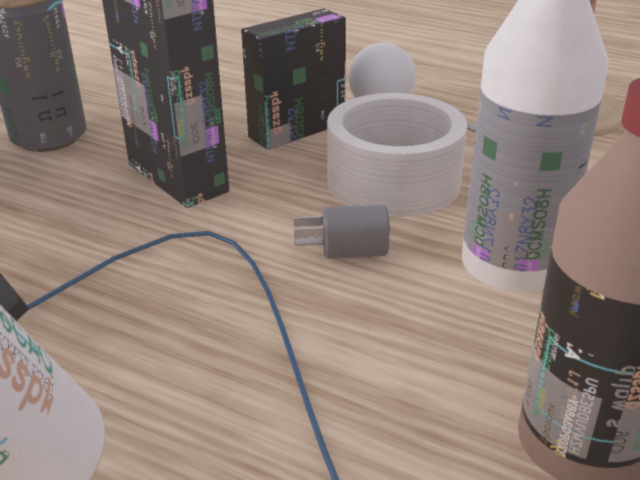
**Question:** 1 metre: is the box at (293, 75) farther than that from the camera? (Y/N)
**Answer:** N.

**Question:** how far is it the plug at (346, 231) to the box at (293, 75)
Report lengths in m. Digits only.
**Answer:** 0.175

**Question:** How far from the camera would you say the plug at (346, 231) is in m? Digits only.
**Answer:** 0.473

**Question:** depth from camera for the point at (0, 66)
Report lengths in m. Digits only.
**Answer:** 0.573

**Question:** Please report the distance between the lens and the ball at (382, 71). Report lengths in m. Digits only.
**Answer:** 0.631

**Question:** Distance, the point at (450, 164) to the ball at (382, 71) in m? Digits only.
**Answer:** 0.140

